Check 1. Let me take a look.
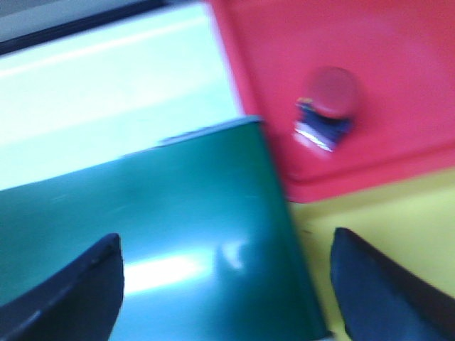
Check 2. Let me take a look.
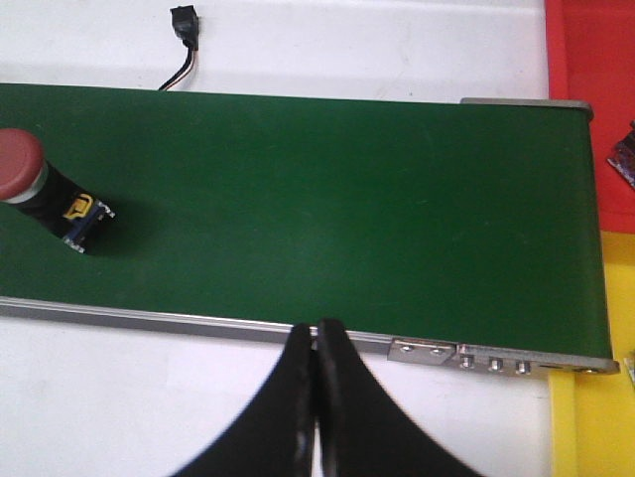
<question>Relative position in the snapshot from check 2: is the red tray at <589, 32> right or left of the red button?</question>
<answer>right</answer>
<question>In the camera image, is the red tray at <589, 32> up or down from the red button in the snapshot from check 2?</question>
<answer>up</answer>
